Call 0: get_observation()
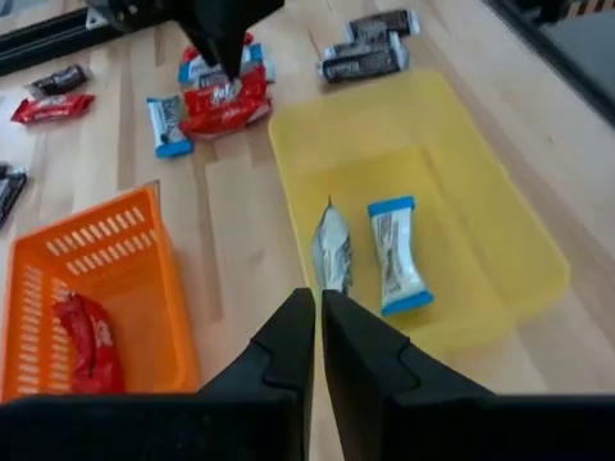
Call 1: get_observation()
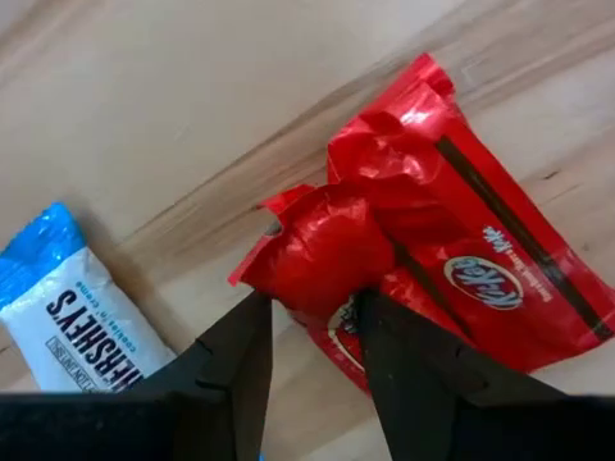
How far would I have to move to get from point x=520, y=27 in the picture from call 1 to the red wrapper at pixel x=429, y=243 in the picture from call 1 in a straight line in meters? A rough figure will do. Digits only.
0.05
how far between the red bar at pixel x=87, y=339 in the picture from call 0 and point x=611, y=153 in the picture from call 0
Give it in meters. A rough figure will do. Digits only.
0.40
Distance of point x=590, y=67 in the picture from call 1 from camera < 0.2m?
Yes.
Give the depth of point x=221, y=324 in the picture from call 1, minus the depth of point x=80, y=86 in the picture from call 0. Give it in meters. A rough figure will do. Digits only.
-0.41
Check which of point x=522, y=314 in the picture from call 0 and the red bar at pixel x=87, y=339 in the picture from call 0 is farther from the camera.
red bar at pixel x=87, y=339 in the picture from call 0
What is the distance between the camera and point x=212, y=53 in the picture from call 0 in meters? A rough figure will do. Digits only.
0.38
